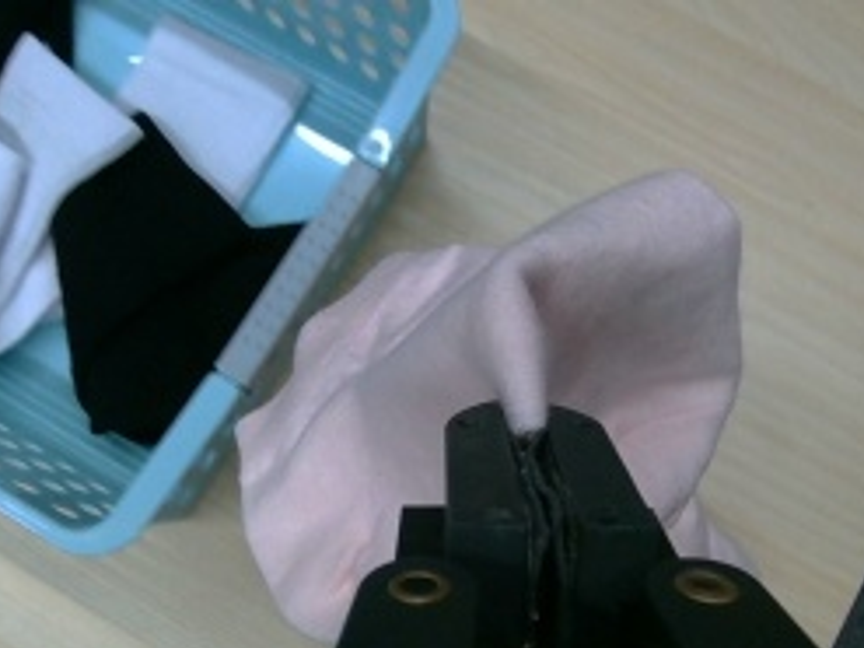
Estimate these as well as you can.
The white sock at (218,96) — real length? Round it. Reply in plain English.
Physically, the white sock at (218,96) is about 3 inches in length.

Does a 4 inches opening suffice to grasp the white sock at (218,96) across its width?
yes

Say the depth of the black sock at (166,257). Round it. Reply in plain English.
The distance from the camera to the black sock at (166,257) is 11 inches.

